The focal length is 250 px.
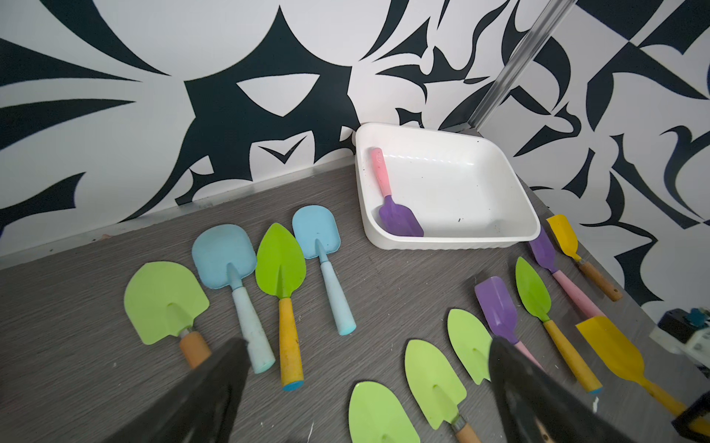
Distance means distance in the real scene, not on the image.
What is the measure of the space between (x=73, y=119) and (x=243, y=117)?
0.169m

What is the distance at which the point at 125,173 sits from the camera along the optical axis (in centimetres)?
32.4

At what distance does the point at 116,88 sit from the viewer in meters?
0.257

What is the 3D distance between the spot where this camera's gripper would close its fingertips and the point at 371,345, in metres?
0.291

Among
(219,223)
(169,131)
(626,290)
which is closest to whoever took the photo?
(169,131)

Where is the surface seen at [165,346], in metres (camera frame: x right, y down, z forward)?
(-0.235, 0.149, 0.295)

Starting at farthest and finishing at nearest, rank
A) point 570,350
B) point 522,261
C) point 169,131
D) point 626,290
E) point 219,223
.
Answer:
point 626,290 → point 522,261 → point 570,350 → point 219,223 → point 169,131

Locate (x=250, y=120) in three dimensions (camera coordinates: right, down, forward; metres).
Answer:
(-0.167, -0.129, 0.368)

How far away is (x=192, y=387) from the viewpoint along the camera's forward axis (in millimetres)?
69

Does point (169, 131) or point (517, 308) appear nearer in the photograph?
point (169, 131)

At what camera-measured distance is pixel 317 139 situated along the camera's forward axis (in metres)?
0.474

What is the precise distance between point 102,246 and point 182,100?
0.703 ft

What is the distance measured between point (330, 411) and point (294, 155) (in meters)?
0.383

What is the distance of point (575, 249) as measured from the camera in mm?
557

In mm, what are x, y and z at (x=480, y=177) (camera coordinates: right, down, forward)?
(279, -78, 587)

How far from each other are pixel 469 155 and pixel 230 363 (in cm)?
61.8

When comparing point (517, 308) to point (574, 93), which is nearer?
point (517, 308)

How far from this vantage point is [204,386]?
0.073 meters

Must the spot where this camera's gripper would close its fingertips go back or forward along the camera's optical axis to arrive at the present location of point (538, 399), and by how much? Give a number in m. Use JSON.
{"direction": "back", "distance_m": 0.027}

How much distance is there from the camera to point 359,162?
17.31 inches

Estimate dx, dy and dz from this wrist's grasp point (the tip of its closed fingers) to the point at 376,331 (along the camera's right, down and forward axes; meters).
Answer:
(0.021, 0.114, 0.273)

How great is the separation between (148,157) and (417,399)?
1.538 feet

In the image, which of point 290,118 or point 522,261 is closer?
point 290,118

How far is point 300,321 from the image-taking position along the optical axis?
1.141 feet

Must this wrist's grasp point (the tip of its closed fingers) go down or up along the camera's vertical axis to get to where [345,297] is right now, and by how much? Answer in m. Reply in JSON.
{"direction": "down", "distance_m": 0.064}

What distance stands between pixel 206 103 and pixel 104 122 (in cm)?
10.3

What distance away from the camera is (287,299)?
34.3 centimetres
